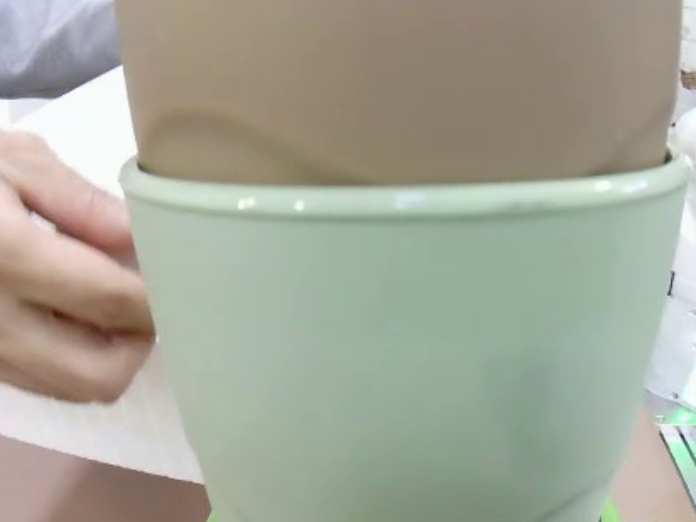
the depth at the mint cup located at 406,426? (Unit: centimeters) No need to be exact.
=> 6 centimeters
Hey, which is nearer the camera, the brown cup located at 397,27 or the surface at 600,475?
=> the brown cup located at 397,27
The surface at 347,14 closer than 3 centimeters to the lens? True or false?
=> false
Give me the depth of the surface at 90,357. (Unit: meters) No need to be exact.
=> 0.18 meters
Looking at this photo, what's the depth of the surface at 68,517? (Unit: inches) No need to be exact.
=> 15 inches
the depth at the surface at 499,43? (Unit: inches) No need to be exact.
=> 2 inches
